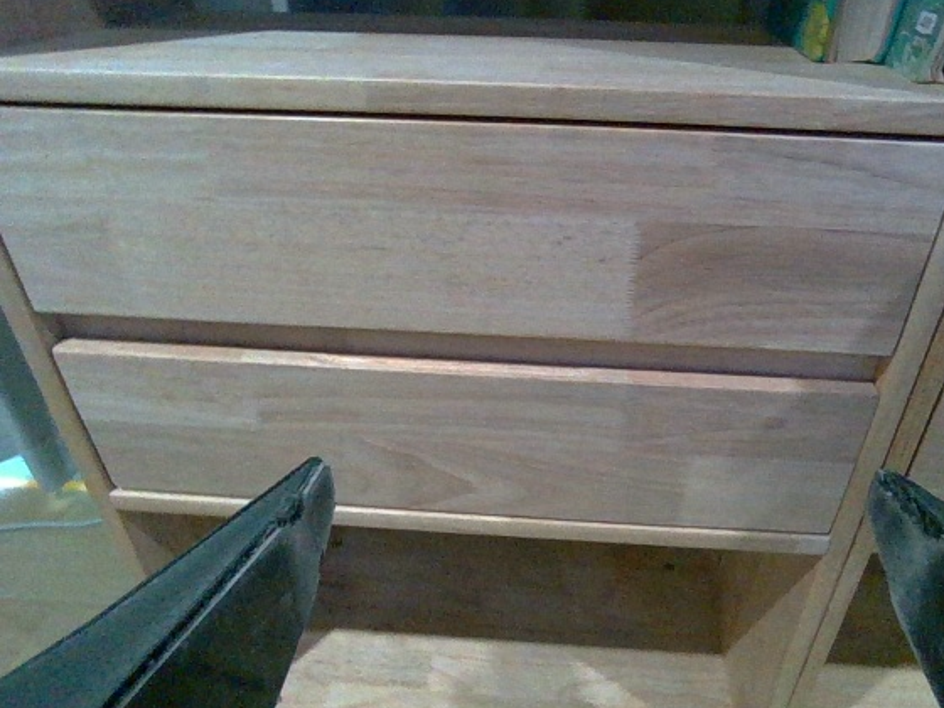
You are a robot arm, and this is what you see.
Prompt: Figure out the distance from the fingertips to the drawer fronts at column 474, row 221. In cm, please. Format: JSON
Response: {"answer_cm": 30.2}

